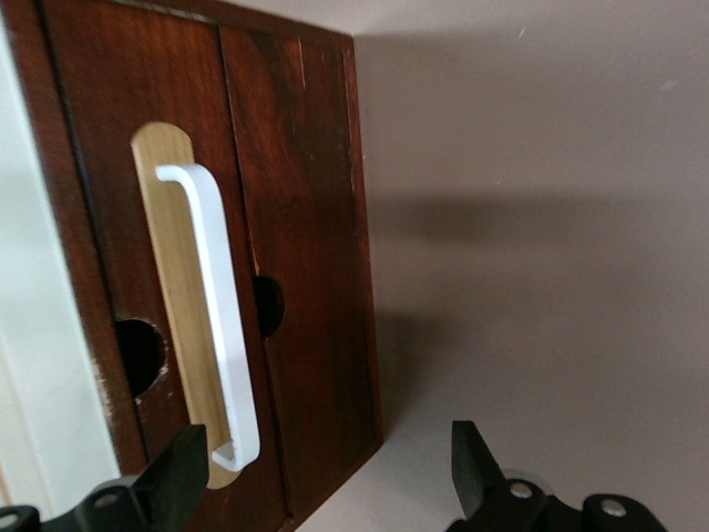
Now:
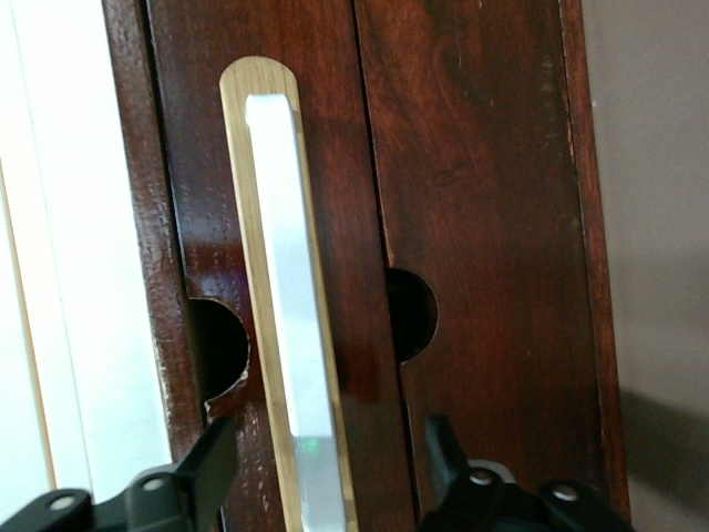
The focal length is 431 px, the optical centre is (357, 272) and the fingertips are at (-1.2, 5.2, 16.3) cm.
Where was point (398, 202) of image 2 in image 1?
[260, 229]
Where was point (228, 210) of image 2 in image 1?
[145, 248]
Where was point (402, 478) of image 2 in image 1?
[268, 412]
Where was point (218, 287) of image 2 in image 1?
[139, 308]
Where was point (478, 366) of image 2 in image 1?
[308, 332]
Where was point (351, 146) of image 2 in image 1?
[228, 191]
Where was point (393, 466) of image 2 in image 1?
[263, 406]
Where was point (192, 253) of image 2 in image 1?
[117, 285]
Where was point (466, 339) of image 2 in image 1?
[301, 317]
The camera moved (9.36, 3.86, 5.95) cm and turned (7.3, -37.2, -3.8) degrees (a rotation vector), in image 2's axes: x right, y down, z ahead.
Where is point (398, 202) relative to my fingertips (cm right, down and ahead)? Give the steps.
Match in image 1: (260, 229)
Lens distortion: small
With the camera's turn undone = (260, 229) rotated by (-7.3, 37.2, 3.8) degrees = (555, 288)
Disparity in x = 555 - 398 = 157 px
Pixels from centre = 555 - 357 = 198 px
Depth = (focal length × move right - pixels from centre × move ahead) / disparity = (431 × 9.36 - 198 × 5.95) / 157 = (4034.16 - 1178.1) / 157 = 2856.06 / 157 = 18.2 cm
Right of the camera = (x - centre x) × depth / focal length = (398 - 357) × 18.2 / 431 = 1.7 cm
Down from the camera = (y - centre y) × depth / focal length = (202 - 272) × 18.2 / 431 = -3.0 cm
From the fingertips = (right, down, depth) - fingertips = (1.7, -3.0, 18.2) - (-1.2, 5.2, 16.3) = (2.9, -8.2, 1.9) cm
Would the fingertips close on that exact spot? no
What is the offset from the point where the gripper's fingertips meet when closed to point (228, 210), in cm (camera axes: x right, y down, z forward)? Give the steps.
Match in image 1: (145, 248)
Lens distortion: small
With the camera's turn undone = (145, 248) rotated by (-7.3, 37.2, 3.8) degrees = (441, 301)
Disparity in x = 441 - 228 = 213 px
Pixels from centre = 441 - 357 = 84 px
Depth = (focal length × move right - pixels from centre × move ahead) / disparity = (431 × 9.36 - 84 × 5.95) / 213 = (4034.16 - 499.8) / 213 = 3534.36 / 213 = 16.6 cm
Right of the camera = (x - centre x) × depth / focal length = (228 - 357) × 16.6 / 431 = -5.0 cm
Down from the camera = (y - centre y) × depth / focal length = (210 - 272) × 16.6 / 431 = -2.4 cm
From the fingertips = (right, down, depth) - fingertips = (-5.0, -2.4, 16.6) - (-1.2, 5.2, 16.3) = (-3.8, -7.6, 0.3) cm
Would the fingertips close on that exact spot? no
